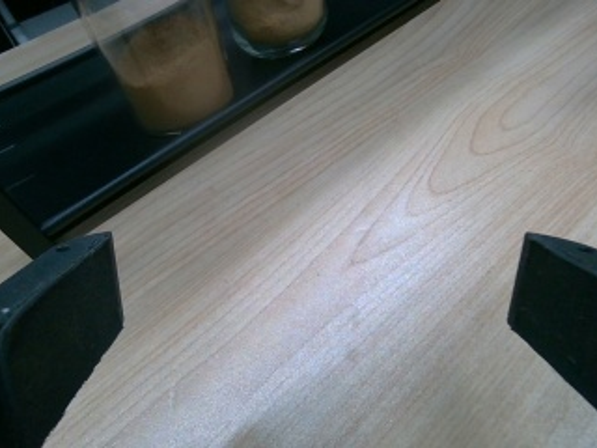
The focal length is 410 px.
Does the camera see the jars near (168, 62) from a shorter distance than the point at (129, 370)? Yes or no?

no

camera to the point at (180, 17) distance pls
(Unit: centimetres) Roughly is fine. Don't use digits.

twenty-two centimetres

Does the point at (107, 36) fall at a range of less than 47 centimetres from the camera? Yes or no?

yes

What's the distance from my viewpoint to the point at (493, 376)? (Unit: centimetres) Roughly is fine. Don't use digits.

fourteen centimetres

